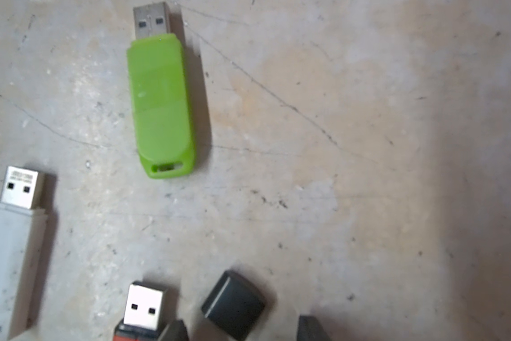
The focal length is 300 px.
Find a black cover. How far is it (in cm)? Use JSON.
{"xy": [234, 311], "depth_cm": 9.8}
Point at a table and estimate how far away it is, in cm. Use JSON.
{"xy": [459, 140], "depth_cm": 10.1}
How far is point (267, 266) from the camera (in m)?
0.104
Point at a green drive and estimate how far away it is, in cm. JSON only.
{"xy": [162, 103], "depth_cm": 9.9}
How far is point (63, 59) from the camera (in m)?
0.112
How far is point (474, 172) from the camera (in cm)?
10.1
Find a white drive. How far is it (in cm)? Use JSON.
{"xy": [7, 266], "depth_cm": 10.2}
